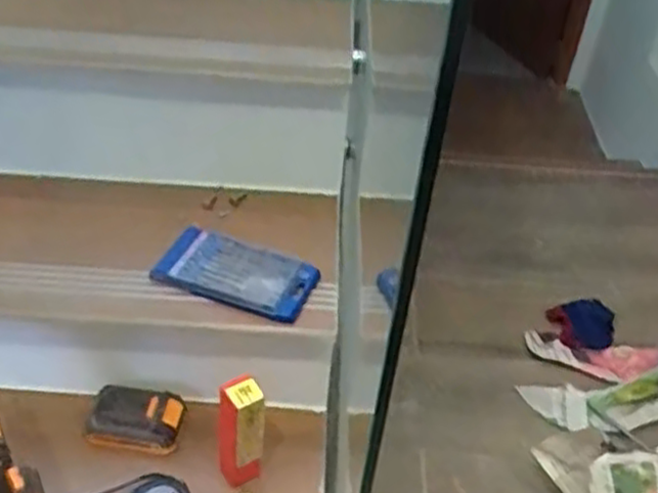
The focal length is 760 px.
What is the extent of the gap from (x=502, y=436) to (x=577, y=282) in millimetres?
405

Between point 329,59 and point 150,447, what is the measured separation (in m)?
0.57

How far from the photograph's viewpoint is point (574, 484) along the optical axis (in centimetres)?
112.1

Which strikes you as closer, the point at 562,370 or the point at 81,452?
the point at 81,452

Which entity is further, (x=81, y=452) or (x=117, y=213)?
(x=117, y=213)

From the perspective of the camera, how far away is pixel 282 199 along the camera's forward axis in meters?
1.08

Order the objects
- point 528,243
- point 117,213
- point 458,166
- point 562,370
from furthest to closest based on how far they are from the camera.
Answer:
point 458,166, point 528,243, point 562,370, point 117,213

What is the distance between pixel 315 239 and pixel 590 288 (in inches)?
27.23

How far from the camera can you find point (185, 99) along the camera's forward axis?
104.7cm

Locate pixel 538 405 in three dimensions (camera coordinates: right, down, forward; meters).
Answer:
(0.357, 0.271, 1.307)

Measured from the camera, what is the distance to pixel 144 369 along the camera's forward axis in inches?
37.76

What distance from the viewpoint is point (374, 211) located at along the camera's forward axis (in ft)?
3.63

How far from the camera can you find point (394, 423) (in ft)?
4.20

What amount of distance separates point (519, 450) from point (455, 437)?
0.360ft

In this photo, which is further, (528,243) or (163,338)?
(528,243)

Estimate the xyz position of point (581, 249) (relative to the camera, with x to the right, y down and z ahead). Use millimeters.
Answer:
(524, 5, 1597)

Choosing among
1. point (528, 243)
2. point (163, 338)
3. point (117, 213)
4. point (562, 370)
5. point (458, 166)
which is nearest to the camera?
point (163, 338)

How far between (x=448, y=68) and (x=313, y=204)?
28.36 inches

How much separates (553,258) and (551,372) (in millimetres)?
309

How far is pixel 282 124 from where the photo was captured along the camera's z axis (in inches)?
46.56

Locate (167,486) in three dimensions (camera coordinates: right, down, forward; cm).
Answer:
(-18.6, 27.6, 87.6)

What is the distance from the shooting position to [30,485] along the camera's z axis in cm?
81.9

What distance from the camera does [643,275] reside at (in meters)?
1.57
